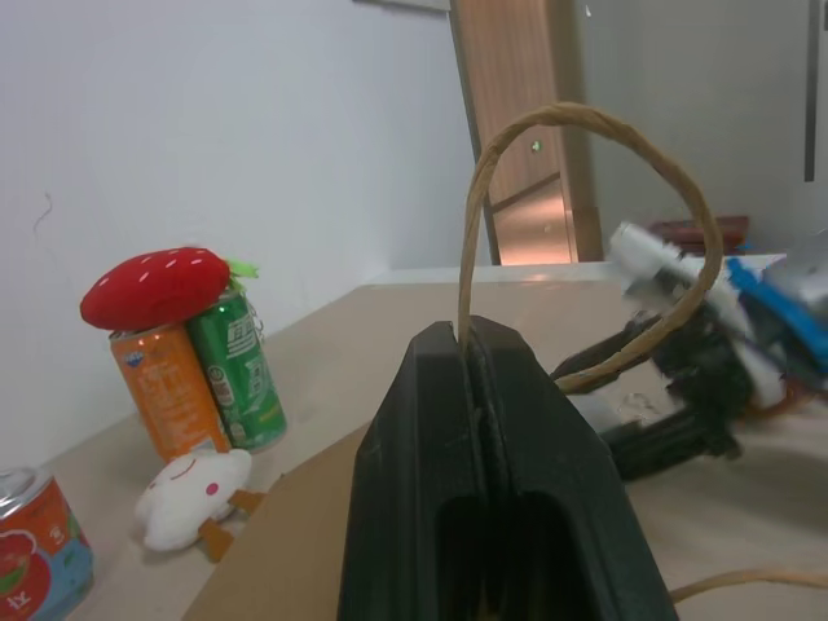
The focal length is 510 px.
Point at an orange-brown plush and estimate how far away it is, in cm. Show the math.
Position in the image: (159, 287)
Edge pixels: (146, 253), (162, 324)
Apparent span = sqrt((162 - 146)**2 + (324 - 253)**2) = 73 px
Actual span ~ 5.8 cm
Distance = focal length * actual span / apparent span = 510 * 5.8 / 73 = 40.5 cm
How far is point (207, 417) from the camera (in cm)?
42.2
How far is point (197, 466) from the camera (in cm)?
37.4
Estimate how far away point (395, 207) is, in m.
0.996
